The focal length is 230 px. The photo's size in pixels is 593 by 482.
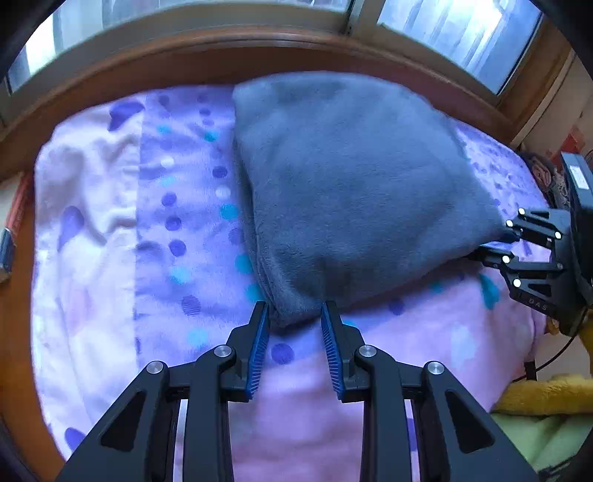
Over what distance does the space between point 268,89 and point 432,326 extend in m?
0.235

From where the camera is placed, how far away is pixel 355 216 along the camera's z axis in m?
0.126

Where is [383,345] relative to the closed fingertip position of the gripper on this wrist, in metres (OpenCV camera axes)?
(0.057, 0.028, 0.001)

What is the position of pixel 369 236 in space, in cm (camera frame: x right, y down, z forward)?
(4.1, -0.7, 12.3)

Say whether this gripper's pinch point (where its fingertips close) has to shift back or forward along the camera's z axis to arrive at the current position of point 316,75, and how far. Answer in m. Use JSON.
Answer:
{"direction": "forward", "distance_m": 0.034}

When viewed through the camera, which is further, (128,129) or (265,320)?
(128,129)

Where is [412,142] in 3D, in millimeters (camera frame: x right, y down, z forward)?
(92, -84, 148)

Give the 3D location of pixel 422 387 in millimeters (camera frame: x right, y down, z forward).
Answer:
(45, 49, 61)

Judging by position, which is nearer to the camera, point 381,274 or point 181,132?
point 381,274

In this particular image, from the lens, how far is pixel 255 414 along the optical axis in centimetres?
10.1

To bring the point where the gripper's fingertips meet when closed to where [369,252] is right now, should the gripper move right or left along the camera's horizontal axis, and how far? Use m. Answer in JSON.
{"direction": "right", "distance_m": 0.041}

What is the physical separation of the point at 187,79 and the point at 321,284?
0.289 m

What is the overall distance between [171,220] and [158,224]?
0.035 feet

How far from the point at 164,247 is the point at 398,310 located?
0.166m

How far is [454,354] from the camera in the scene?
0.135 meters

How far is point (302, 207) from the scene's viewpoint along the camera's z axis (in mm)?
128

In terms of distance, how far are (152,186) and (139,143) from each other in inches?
2.49

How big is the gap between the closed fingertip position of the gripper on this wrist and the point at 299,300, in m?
0.015

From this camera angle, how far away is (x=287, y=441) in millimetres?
97

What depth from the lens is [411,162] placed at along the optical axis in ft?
0.453

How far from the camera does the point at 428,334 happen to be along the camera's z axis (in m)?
0.140

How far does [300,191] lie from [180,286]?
93 millimetres

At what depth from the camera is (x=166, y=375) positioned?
6.3cm

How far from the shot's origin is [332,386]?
11.6 cm

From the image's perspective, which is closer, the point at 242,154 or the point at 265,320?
the point at 265,320
